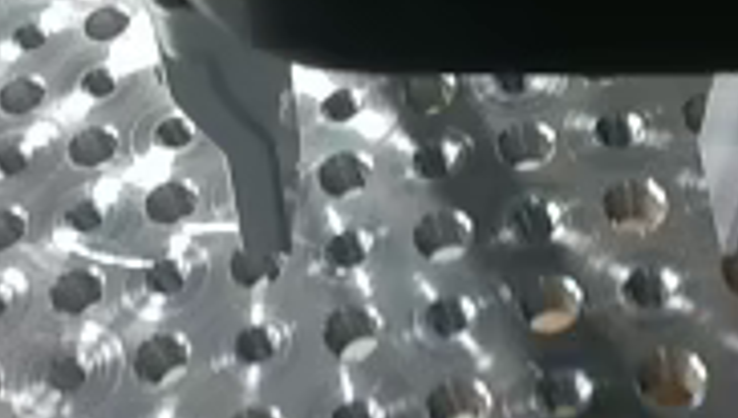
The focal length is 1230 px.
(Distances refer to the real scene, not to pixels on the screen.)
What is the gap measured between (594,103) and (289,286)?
0.055 metres

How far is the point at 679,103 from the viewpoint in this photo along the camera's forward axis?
18.7 centimetres

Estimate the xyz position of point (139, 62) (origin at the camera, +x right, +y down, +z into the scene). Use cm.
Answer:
(-4.0, -2.6, 21.7)

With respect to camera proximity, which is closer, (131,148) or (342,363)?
(342,363)

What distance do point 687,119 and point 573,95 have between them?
18 mm

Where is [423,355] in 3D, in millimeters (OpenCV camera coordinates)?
(8, 20, 173)

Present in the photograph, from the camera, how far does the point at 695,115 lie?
18.5cm

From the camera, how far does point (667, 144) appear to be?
18.3 centimetres

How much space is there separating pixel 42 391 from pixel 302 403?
40mm

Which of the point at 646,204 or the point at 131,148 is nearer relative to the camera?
the point at 646,204

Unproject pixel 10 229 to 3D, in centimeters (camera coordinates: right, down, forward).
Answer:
(-5.8, 0.3, 20.2)

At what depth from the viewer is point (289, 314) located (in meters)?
0.181

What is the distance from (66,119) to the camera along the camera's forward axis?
21.2 cm

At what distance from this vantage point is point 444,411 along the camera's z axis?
16.8 cm

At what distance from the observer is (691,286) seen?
16.9 centimetres

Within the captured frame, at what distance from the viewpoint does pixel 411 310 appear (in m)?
0.177

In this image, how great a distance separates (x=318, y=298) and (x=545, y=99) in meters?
0.048

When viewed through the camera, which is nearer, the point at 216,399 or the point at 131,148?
the point at 216,399

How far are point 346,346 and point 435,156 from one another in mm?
35

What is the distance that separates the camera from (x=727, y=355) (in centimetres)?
16.3

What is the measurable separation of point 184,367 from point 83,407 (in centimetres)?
1.6
